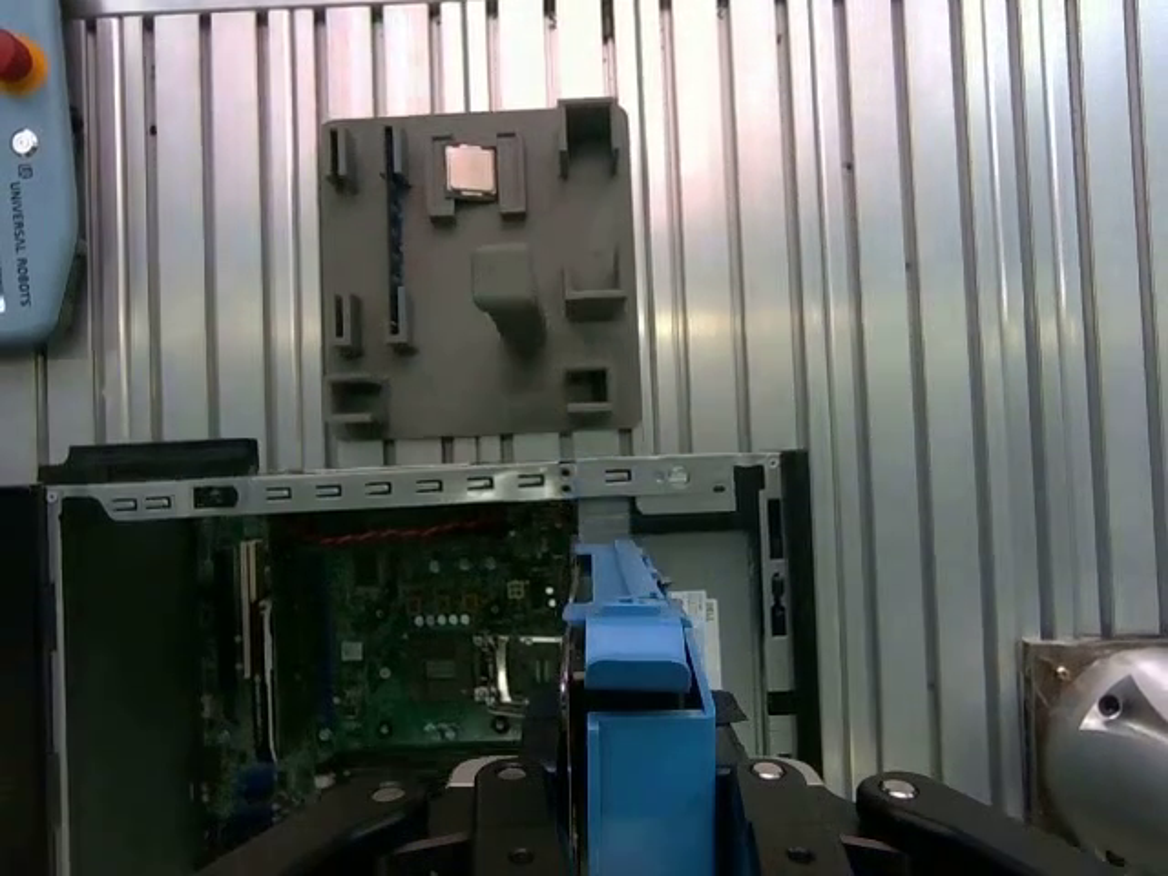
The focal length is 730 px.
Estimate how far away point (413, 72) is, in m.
0.50
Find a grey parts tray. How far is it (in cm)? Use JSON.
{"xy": [480, 278], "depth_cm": 34.4}
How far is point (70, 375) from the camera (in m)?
0.49
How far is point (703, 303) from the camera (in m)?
0.49
